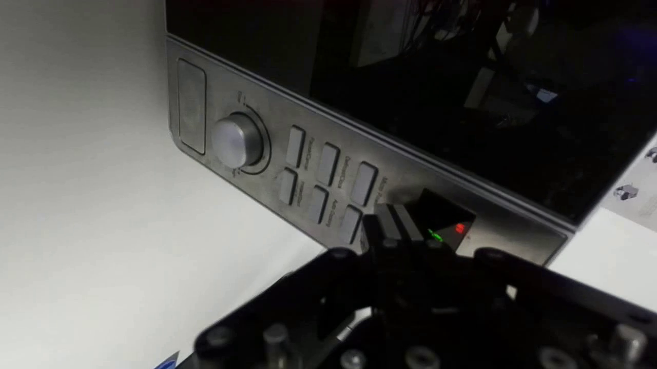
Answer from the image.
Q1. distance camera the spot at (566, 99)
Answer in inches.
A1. 4.9 inches, roughly.

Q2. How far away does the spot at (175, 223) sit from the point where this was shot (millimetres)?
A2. 346 millimetres or so.

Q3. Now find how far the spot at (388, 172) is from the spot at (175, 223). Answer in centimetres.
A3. About 24.5 centimetres apart.

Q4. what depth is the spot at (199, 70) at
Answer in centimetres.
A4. Roughly 21.9 centimetres.

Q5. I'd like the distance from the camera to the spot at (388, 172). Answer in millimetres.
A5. Estimated at 171 millimetres.

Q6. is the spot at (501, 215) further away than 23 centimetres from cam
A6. No.

